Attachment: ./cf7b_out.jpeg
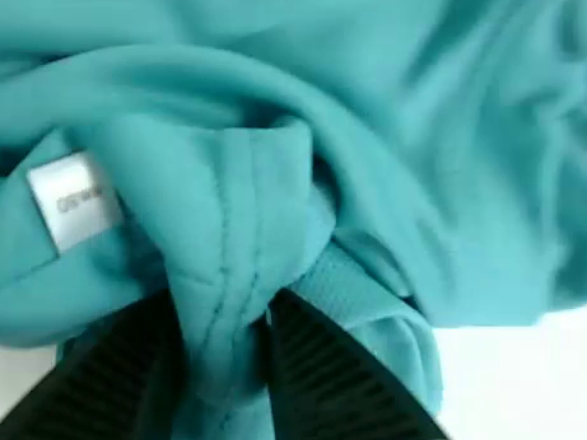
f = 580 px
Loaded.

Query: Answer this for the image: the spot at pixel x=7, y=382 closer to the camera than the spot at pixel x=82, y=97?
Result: no
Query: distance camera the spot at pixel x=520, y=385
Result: 14.9 cm
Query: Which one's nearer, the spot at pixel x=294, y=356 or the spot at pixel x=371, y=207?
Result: the spot at pixel x=294, y=356
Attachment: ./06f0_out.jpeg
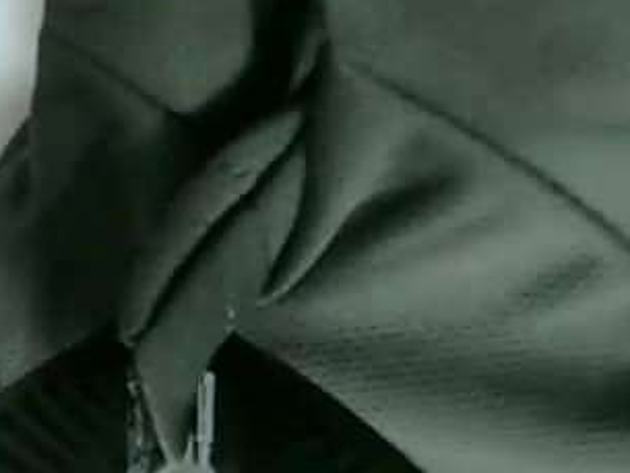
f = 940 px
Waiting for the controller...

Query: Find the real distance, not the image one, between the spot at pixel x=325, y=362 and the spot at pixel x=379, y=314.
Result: 1.0 cm
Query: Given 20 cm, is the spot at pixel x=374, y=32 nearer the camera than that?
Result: yes
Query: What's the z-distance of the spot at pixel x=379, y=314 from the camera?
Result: 12.9 cm
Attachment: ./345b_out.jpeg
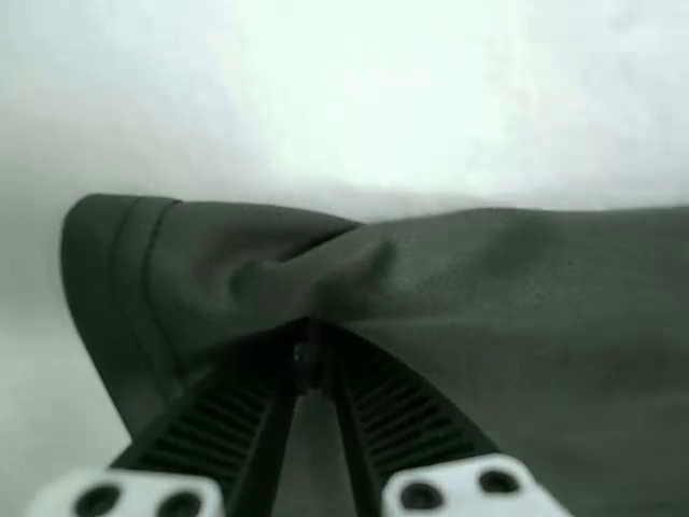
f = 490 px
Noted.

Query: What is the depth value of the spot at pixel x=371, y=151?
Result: 12.1 cm
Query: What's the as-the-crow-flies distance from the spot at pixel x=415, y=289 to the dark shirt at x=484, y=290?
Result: 1.8 cm
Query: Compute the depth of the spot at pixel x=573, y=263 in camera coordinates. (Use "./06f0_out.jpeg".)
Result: 13.2 cm
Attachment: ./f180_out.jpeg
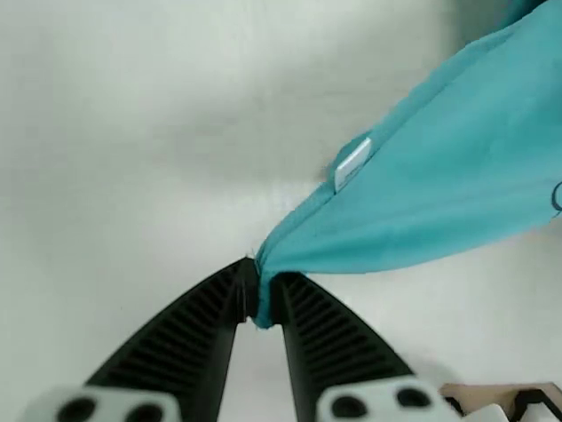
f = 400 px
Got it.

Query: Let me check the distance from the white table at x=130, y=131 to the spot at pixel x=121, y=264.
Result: 9.1 cm
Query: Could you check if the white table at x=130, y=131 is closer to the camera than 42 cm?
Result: yes
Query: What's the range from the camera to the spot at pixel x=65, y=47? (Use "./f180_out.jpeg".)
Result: 24.5 cm
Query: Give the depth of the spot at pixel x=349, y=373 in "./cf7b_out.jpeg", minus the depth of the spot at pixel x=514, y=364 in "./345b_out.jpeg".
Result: -3.4 cm
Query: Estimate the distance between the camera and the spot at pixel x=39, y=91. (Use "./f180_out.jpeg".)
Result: 25.2 cm
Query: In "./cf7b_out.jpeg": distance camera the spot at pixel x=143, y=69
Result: 11.1 cm
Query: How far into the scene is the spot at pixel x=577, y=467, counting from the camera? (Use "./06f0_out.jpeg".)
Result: 14.2 cm
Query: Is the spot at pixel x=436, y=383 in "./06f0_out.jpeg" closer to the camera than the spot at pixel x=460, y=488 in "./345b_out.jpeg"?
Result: no
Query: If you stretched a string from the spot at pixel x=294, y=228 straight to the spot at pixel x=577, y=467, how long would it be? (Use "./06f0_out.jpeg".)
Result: 5.5 cm
